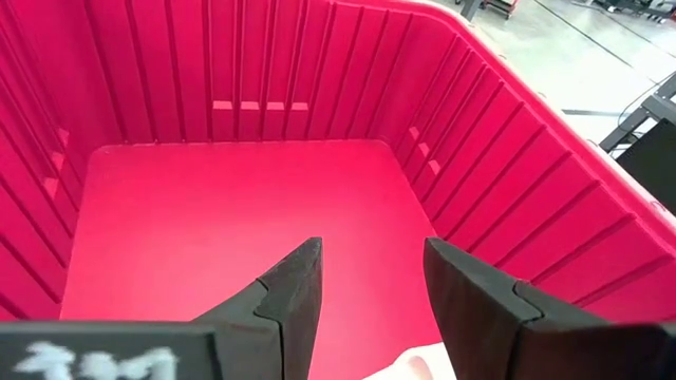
**which of the spot at pixel 513,45 and the spot at pixel 339,107 does the camera see from farther away
Reply in plain English.**
Depth comparison of the spot at pixel 513,45 and the spot at pixel 339,107: the farther is the spot at pixel 513,45.

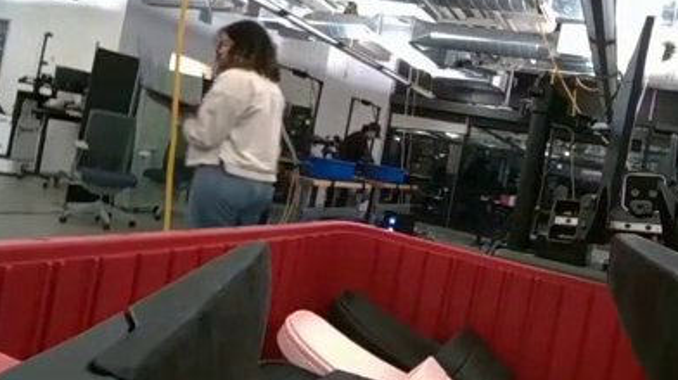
**which of the spot at pixel 550,94 and the spot at pixel 445,99 does the camera see from farther away
Reply in plain English.**
Depth comparison of the spot at pixel 550,94 and the spot at pixel 445,99: the farther is the spot at pixel 445,99.

